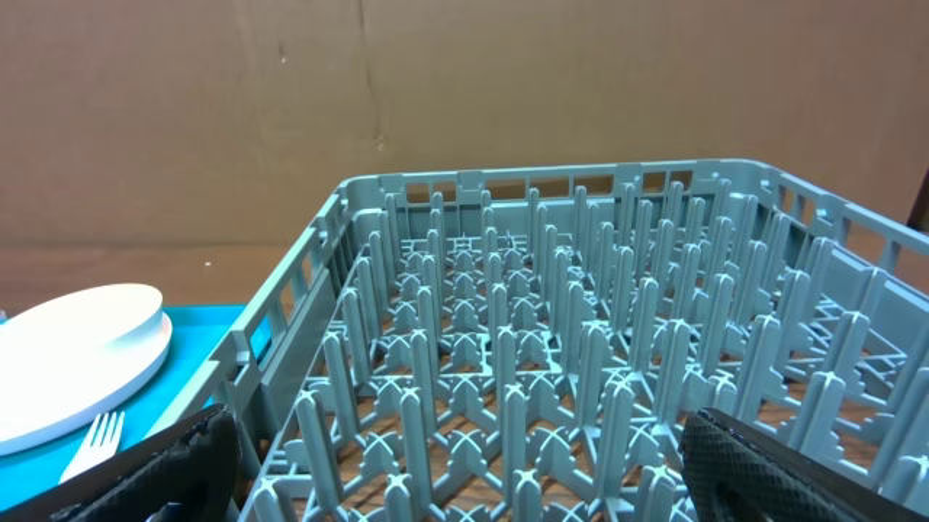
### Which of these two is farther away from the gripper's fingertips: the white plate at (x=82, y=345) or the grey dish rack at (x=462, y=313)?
The white plate.

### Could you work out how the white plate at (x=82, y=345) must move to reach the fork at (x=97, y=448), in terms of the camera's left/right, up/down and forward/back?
4.5 cm right, then 6.3 cm down, then 4.2 cm back.

